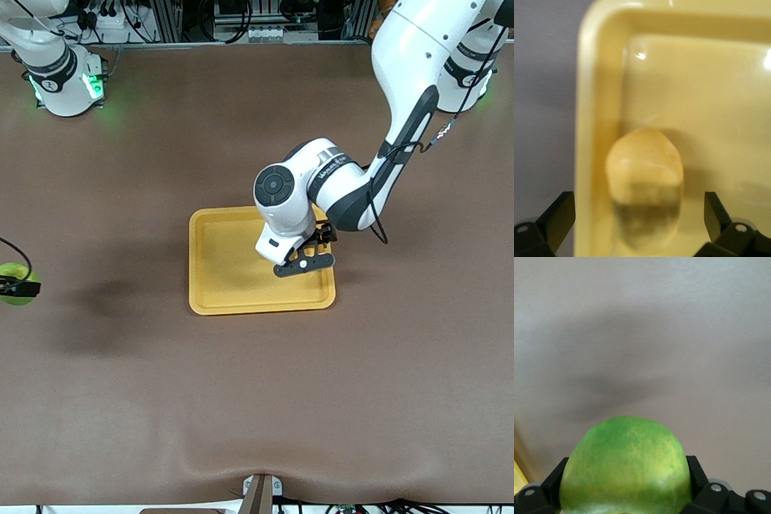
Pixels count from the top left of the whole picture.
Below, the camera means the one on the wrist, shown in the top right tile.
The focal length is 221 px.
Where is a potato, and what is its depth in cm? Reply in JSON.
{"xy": [645, 179], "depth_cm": 16.6}
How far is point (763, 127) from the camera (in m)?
0.175
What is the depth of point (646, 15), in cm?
16.9
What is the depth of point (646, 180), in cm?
16.6
